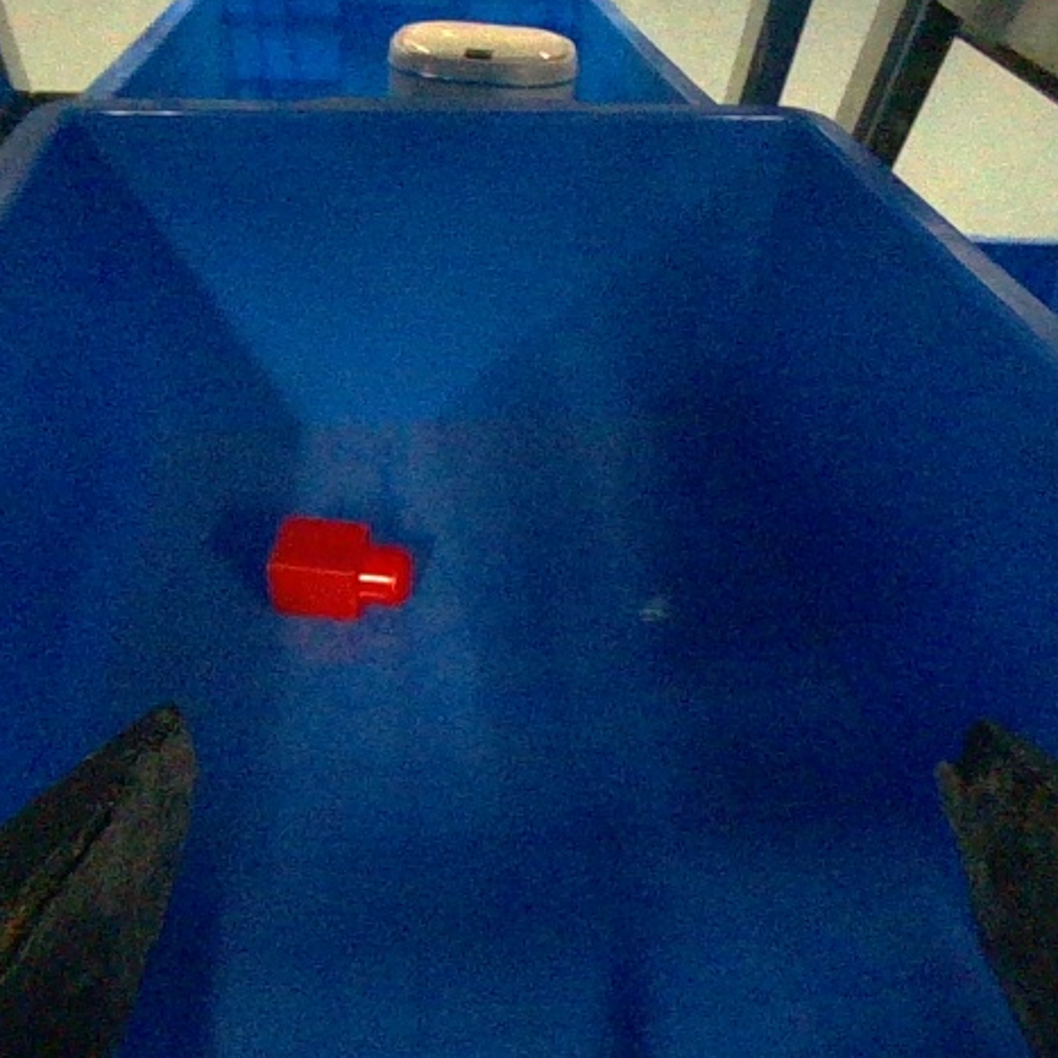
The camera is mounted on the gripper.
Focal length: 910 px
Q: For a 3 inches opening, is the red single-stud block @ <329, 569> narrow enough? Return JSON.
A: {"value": true}
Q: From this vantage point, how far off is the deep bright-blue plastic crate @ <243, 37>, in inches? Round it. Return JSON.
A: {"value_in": 30}
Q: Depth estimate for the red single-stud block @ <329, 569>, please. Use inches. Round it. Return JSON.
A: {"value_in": 15}
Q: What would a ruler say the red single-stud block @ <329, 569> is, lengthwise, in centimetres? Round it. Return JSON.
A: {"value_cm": 6}
